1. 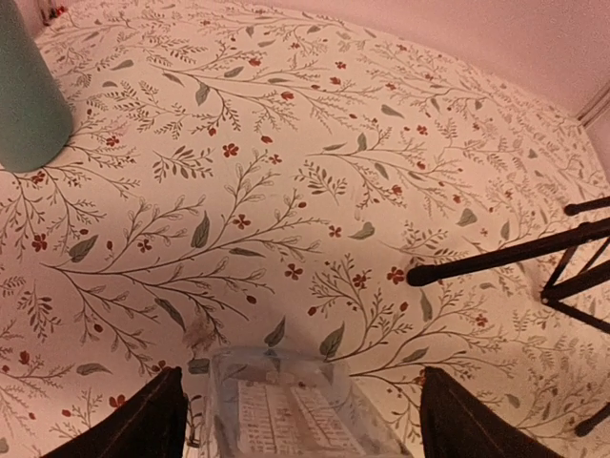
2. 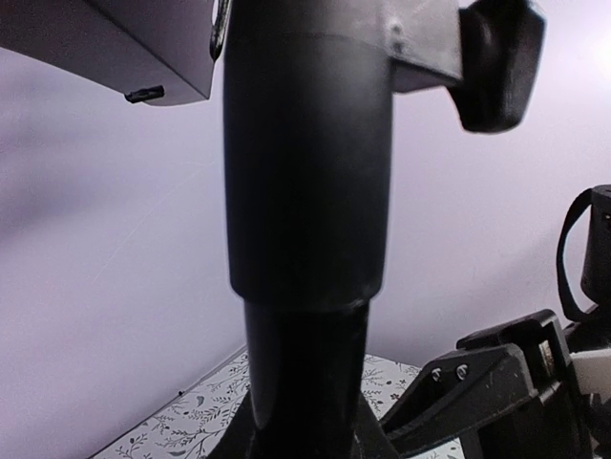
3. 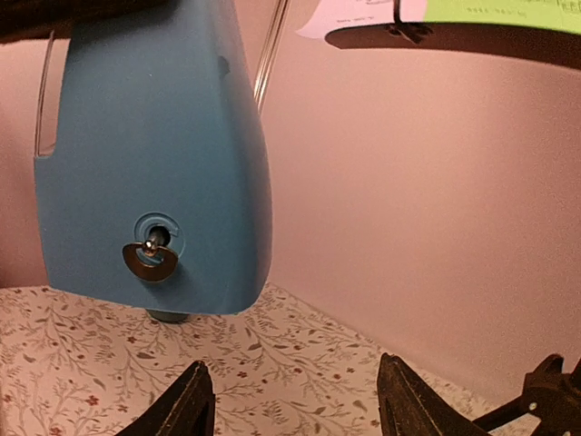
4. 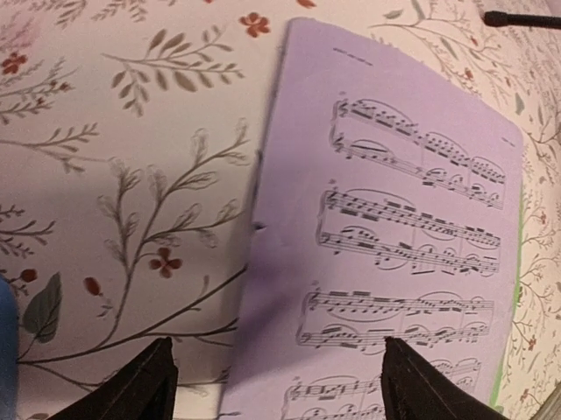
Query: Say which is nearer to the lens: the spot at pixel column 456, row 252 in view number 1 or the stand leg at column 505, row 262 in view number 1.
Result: The stand leg at column 505, row 262 in view number 1.
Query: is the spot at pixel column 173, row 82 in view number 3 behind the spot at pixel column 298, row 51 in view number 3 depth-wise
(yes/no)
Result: No.
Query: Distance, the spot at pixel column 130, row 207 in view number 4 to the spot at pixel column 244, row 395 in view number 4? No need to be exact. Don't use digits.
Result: Ten centimetres.
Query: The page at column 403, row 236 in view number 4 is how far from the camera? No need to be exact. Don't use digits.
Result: Fifteen centimetres.
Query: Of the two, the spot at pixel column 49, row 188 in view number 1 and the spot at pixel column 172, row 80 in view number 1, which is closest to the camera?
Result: The spot at pixel column 49, row 188 in view number 1.
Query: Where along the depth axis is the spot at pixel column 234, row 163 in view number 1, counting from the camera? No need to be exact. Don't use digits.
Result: Thirty centimetres.
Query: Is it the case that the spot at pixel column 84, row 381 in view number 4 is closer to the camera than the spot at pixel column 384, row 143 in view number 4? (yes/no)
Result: Yes.
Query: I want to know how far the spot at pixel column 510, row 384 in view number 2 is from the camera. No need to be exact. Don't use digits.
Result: Nine centimetres.
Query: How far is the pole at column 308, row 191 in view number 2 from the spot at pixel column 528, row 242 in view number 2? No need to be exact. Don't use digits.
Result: Sixty centimetres.
